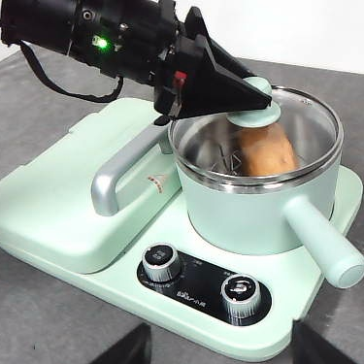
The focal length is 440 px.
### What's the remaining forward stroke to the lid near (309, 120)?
32.1 centimetres more.

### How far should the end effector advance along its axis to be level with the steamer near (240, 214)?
24.8 centimetres ahead.

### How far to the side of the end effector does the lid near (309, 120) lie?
8.6 centimetres right, roughly.

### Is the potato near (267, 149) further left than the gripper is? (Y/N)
N

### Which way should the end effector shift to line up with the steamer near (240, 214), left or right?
Right for the steamer near (240, 214).

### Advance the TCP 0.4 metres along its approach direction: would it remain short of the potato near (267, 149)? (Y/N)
N

